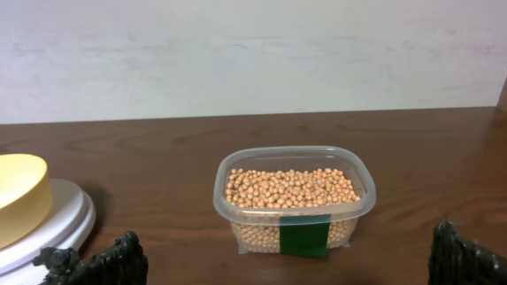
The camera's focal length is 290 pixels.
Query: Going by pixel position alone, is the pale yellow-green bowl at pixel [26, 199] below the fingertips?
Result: Nope
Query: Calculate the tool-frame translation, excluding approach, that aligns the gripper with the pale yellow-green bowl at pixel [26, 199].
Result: 23.1 cm left and 7.1 cm down
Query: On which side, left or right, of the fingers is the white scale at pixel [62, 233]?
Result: Left
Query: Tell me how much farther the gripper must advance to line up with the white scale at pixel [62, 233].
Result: ~15.2 cm
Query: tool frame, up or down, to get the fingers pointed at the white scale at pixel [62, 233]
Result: Down
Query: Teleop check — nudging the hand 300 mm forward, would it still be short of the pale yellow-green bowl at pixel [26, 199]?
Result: Nope
